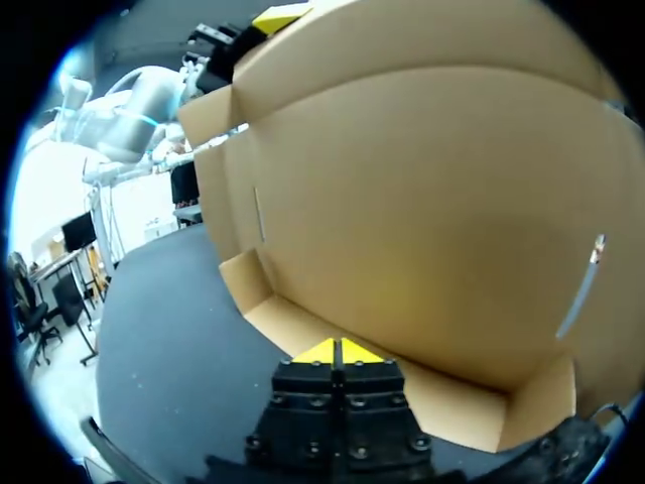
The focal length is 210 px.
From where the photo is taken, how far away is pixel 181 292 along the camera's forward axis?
0.185 metres

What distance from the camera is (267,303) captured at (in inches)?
6.98

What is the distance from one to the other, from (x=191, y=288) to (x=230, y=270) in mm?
82

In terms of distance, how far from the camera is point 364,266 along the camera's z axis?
117 mm

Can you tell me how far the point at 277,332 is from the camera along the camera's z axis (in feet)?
0.461

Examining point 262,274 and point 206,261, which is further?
point 206,261

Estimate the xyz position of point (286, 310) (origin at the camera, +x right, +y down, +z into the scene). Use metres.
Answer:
(-0.042, 0.043, 0.169)

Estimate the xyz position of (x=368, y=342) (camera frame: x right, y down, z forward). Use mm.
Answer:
(21, 56, 134)

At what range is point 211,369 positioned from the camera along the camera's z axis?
100mm

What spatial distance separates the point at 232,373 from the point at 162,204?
2.966 m

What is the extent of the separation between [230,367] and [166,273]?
0.224 metres

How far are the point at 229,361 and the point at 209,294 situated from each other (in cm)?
10.2

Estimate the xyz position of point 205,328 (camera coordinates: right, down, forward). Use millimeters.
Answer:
(-104, 55, 136)

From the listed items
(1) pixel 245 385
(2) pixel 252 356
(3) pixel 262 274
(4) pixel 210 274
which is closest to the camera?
(1) pixel 245 385

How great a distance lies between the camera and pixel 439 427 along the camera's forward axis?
72 mm

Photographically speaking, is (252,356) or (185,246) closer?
(252,356)

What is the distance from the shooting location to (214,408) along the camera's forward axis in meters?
0.075

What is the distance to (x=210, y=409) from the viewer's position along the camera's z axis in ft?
0.242

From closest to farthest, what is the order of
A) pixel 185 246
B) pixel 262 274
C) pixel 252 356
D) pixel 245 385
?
pixel 245 385
pixel 252 356
pixel 262 274
pixel 185 246

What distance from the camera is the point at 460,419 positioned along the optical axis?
0.071 m

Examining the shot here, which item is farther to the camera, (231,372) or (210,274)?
(210,274)

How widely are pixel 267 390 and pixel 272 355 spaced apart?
0.090ft

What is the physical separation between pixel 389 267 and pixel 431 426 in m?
0.089
